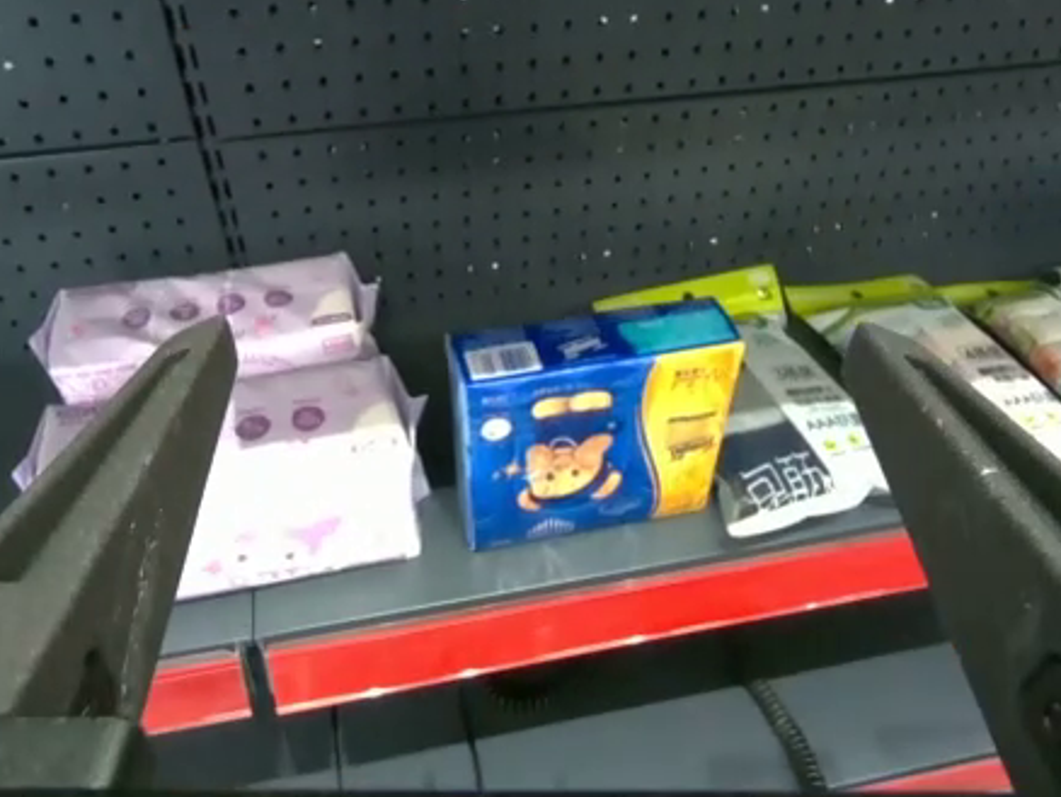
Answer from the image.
[request] Report the depth value at the blue carton at pixel (597, 427). (in centimeters) Just the number.
[reply] 45.3
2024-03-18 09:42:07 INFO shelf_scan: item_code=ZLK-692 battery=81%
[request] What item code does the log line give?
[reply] ZLK-692
[request] Would the blue carton at pixel (597, 427) go between two walls 7.2 cm apart?
[reply] Nope.
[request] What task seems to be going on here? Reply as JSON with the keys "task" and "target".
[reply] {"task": "reaching toward a store shelf, probably to pick up or place an item", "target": "probably the blue and yellow box between the gripper fingers"}
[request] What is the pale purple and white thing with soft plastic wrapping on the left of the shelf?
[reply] It looks like a plastic-wrapped pack of soft tissues or wipes, with another one behind it.
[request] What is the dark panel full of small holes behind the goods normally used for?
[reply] A perforated panel like that is normally used as the back of a shelving unit, often for hanging hooks or fittings.
